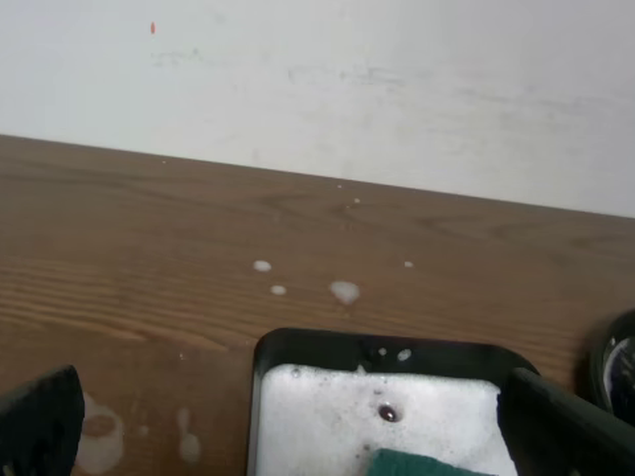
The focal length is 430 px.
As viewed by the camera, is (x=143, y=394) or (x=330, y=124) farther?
(x=330, y=124)

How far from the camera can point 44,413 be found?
0.08 metres

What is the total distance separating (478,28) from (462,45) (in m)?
0.02

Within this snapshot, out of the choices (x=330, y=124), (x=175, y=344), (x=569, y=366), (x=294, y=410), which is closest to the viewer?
(x=294, y=410)

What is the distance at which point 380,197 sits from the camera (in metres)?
0.58

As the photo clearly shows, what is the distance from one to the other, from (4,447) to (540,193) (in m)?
0.67

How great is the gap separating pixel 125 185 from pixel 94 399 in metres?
0.31

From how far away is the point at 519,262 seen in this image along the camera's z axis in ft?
1.60

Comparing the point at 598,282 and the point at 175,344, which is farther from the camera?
the point at 598,282

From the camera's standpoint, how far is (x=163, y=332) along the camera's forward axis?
316 millimetres

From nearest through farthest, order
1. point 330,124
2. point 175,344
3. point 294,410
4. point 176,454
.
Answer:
point 176,454, point 294,410, point 175,344, point 330,124

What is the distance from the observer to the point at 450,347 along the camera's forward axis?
0.30 metres

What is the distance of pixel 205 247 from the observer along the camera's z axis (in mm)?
420

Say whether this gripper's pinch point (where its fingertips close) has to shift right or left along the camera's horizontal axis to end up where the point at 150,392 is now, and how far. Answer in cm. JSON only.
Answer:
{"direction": "left", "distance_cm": 10.2}

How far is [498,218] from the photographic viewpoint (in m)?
0.58

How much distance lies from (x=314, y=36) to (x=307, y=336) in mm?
367

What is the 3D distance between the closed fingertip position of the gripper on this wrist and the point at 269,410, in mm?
189

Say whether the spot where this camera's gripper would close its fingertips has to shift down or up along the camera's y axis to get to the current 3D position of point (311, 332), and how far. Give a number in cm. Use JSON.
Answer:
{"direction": "down", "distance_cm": 2.9}

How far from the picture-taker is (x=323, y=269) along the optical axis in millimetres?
420

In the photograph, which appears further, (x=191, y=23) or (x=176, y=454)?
(x=191, y=23)

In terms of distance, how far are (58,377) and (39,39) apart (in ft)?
1.79

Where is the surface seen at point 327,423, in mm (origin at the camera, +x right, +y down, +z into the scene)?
(6, 115, 267)

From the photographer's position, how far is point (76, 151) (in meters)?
0.56

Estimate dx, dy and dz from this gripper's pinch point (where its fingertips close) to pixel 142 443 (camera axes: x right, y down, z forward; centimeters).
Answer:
(-9.5, 8.5, 14.6)

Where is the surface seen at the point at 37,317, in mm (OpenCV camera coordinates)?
(-210, 60, 308)

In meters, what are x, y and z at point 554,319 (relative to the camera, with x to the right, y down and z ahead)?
(0.220, 0.076, 0.410)

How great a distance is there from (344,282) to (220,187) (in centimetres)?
22.2
